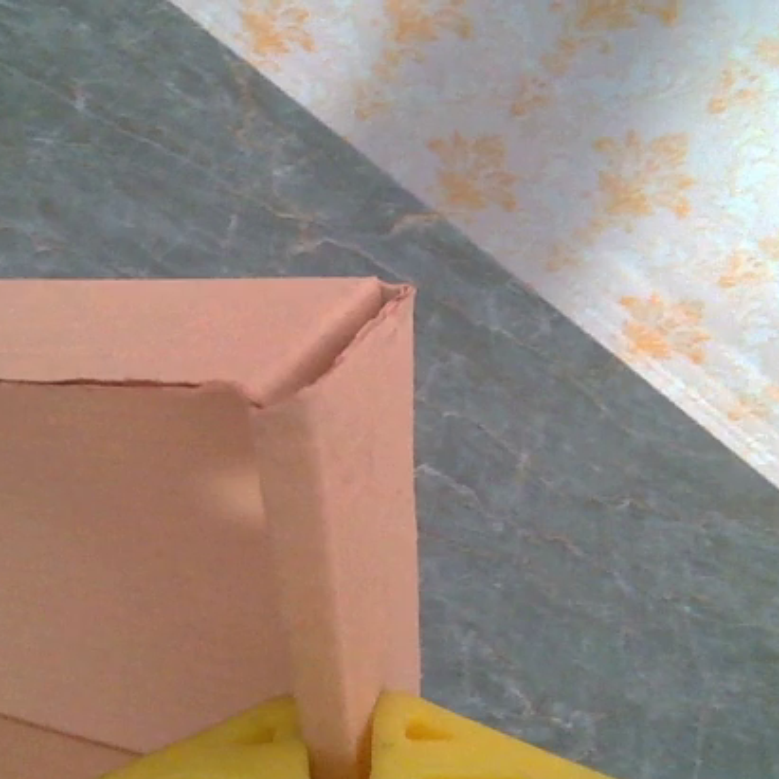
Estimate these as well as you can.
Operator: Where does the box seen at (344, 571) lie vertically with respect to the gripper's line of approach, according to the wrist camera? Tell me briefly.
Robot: That's 2.8 cm up, gripper frame.
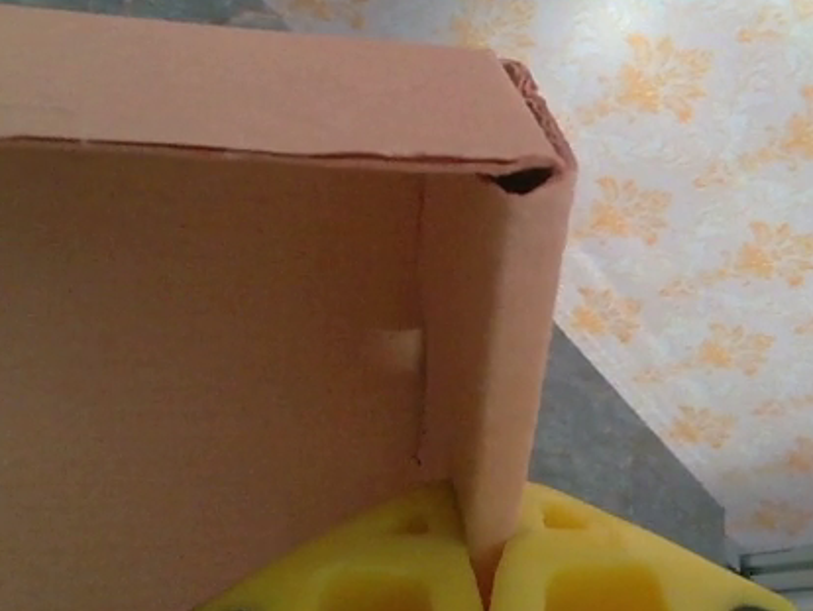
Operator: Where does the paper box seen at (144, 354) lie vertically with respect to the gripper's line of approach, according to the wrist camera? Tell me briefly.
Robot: That's 0.3 cm up, gripper frame.
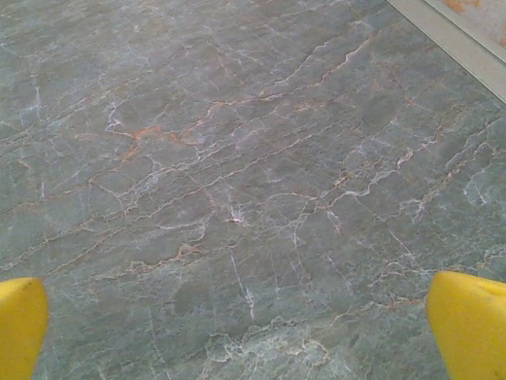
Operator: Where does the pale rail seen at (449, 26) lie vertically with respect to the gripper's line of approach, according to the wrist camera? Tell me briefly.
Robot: That's 2.9 cm up, gripper frame.
